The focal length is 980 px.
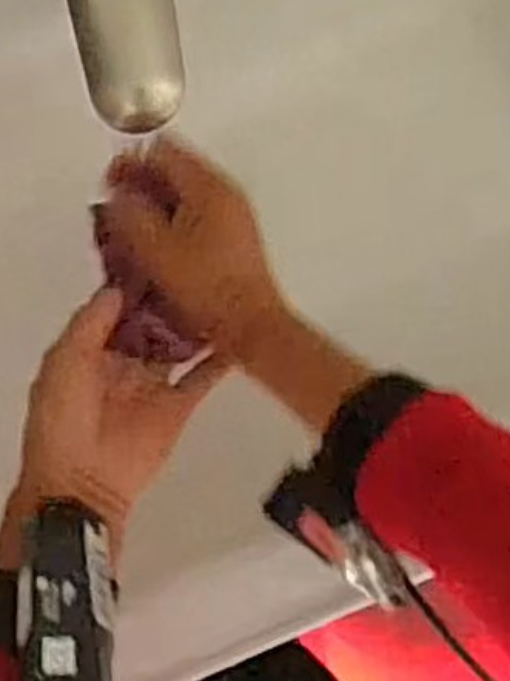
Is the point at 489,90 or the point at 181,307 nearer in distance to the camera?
the point at 181,307

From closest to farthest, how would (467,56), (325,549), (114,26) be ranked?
(114,26) → (325,549) → (467,56)

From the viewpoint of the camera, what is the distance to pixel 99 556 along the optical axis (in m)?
0.37

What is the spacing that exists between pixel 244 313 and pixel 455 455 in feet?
0.41

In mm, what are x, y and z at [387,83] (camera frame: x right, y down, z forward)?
(89, -173, 658)

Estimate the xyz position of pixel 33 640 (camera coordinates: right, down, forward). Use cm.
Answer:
(-8.0, 10.6, 35.7)

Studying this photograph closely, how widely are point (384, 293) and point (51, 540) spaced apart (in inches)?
13.96

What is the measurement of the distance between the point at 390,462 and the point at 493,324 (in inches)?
9.92

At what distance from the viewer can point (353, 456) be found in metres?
0.44

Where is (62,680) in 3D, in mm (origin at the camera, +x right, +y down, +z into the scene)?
(-67, 116, 347)

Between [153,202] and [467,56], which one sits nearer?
[153,202]

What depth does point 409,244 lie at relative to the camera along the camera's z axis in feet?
2.19

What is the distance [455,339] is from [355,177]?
125mm

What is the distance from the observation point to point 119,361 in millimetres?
506

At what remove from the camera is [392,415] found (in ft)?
1.41

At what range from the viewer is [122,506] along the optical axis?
440 millimetres

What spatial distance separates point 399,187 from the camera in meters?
0.67

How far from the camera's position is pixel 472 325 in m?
0.65

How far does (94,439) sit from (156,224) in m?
0.12

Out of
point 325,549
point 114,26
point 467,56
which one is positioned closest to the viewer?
point 114,26

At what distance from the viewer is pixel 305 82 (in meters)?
0.66

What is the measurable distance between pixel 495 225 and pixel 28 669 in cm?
42.8
